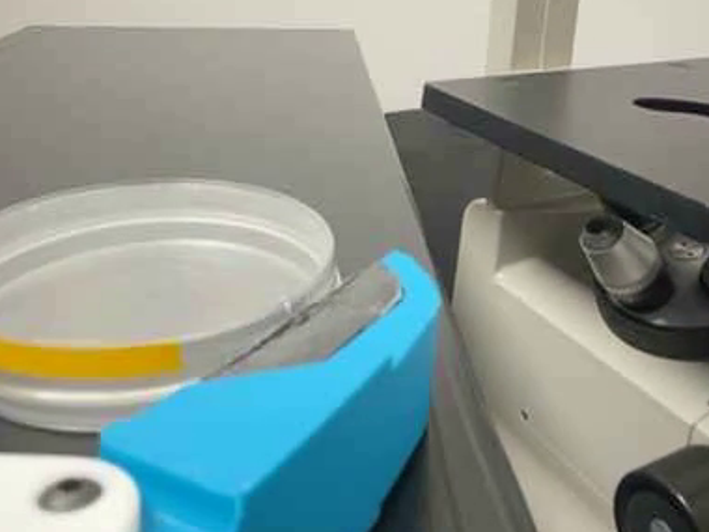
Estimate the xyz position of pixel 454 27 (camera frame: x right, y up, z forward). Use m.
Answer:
(0.128, 0.307, 1.022)

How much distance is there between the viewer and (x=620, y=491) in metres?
0.279

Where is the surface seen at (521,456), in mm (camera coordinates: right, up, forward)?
(77, -87, 384)

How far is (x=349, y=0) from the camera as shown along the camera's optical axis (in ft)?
3.296

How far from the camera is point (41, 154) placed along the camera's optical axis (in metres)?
0.344

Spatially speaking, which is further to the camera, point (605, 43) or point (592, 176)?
point (605, 43)

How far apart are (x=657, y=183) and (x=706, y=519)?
4.06 inches

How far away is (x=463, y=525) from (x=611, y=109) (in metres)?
0.219

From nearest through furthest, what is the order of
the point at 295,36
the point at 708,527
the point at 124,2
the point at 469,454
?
the point at 469,454, the point at 708,527, the point at 295,36, the point at 124,2

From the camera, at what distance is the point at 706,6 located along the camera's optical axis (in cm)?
100.9

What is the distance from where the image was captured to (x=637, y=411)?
1.001 ft

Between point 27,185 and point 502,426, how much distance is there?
0.239 meters

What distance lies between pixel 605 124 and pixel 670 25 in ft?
2.736

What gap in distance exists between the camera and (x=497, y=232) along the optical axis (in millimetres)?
376

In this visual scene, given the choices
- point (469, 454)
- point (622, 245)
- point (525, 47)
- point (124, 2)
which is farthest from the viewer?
point (124, 2)

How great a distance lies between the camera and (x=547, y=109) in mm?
312

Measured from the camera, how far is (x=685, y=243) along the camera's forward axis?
0.319m

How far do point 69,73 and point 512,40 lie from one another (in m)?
0.268

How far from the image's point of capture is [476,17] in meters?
1.015

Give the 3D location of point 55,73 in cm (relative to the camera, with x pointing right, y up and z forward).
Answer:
(-18.2, 11.7, 49.1)

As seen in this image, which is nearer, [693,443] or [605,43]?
[693,443]

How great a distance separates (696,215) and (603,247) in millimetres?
67
